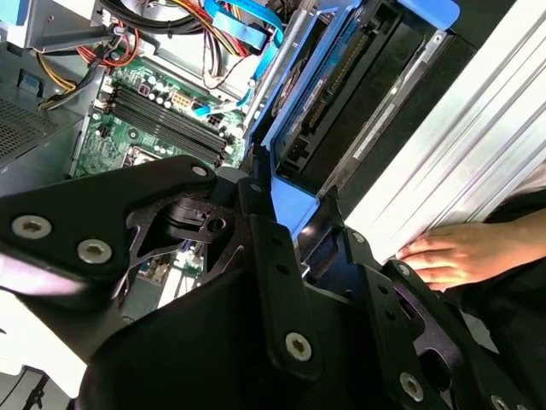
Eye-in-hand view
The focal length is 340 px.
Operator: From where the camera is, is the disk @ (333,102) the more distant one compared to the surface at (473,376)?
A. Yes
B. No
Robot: A. Yes
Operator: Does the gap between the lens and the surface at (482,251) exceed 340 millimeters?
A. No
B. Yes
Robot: B. Yes
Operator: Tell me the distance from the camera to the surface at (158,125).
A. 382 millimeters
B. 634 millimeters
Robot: A. 382 millimeters
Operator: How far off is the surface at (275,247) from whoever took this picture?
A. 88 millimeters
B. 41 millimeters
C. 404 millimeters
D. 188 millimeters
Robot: A. 88 millimeters
